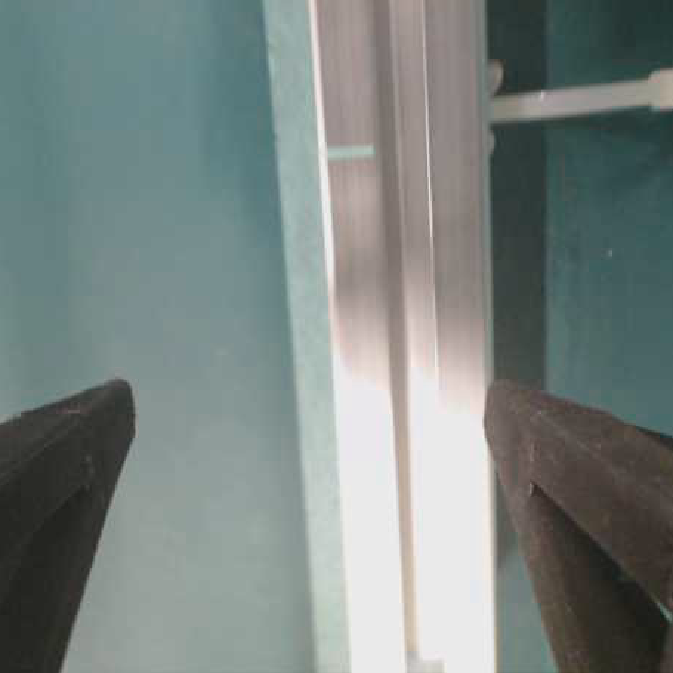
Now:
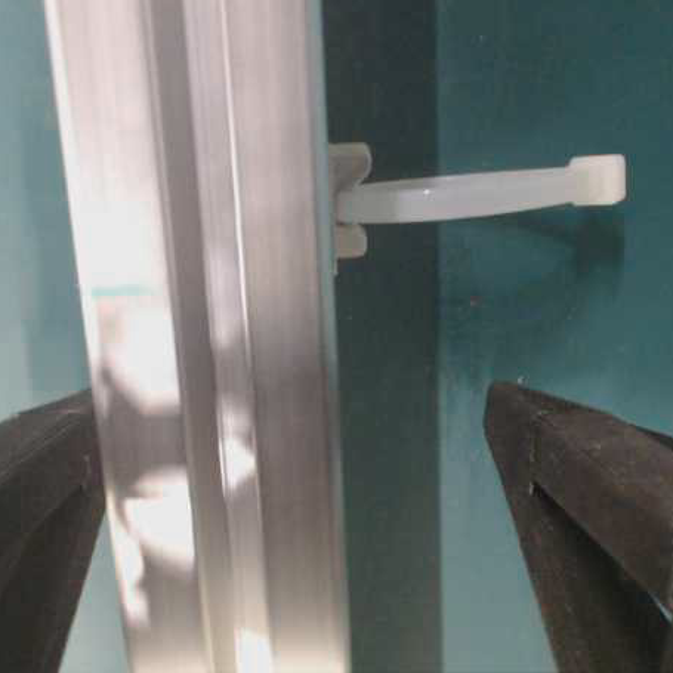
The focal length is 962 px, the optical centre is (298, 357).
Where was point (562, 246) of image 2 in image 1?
[643, 130]
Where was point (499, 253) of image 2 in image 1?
[593, 136]
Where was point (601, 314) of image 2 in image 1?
out of view
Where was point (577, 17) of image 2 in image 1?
out of view
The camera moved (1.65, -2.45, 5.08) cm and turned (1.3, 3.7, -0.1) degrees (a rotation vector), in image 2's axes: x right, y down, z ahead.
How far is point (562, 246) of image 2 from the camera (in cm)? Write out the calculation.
Same point in image 1: (643, 130)
Lens distortion: small
With the camera's turn undone = (643, 130) rotated by (-1.3, -3.7, 0.1) degrees = (573, 158)
Parallax in y = 158 - 246 = -88 px
Pixels from centre = 158 - 357 = -199 px
Depth = (focal length * move down - pixels from centre * move ahead) / parallax = (962 * (-2.45) - (-199) * 5.08) / (-88) = (-2356.9 - (-1010.92)) / (-88) = -1345.98 / (-88) = 15.3 cm
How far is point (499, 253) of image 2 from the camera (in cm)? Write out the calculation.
Same point in image 1: (593, 136)
Lens distortion: small
With the camera's turn undone = (593, 136) rotated by (-1.3, -3.7, 0.1) degrees = (525, 163)
Parallax in y = 163 - 253 = -90 px
Pixels from centre = 163 - 357 = -194 px
Depth = (focal length * move down - pixels from centre * move ahead) / parallax = (962 * (-2.45) - (-194) * 5.08) / (-90) = (-2356.9 - (-985.52)) / (-90) = -1371.38 / (-90) = 15.2 cm
